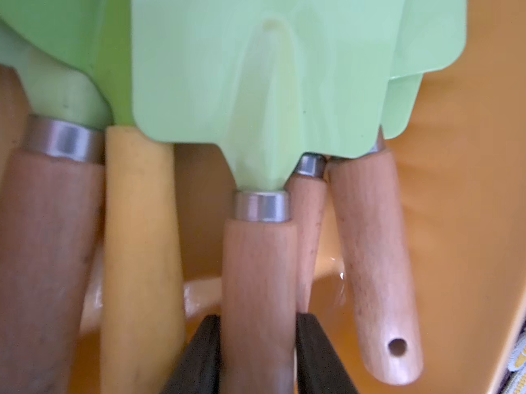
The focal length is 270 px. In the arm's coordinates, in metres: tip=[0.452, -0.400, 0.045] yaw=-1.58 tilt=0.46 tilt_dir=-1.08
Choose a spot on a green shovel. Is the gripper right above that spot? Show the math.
Green shovel: pixel (250, 60)
Going straight down, the gripper lands at: (259, 328)
Gap right in the picture ~ -0.005 m
Gap up in the picture ~ 0.082 m
Picture right, in the arm's axes = (cos(yaw), sin(yaw)) = (cos(-1.58), sin(-1.58)) = (-0.009, -1.000)
Picture up, in the arm's axes = (-sin(yaw), cos(yaw)) = (1.000, -0.009)
Move = gap right * picture right + gap up * picture up = -0.005 * (-0.009, -1.000) + 0.082 * (1.000, -0.009) = (0.082, 0.004) m
New position = tip + move = (0.452, -0.400) + (0.082, 0.004) = (0.534, -0.396) m
Length of the move = sqrt(0.082**2 + 0.004**2) = 0.082 m
Lined up (within 0.02 m)? 0.082 >= 0.02, so no
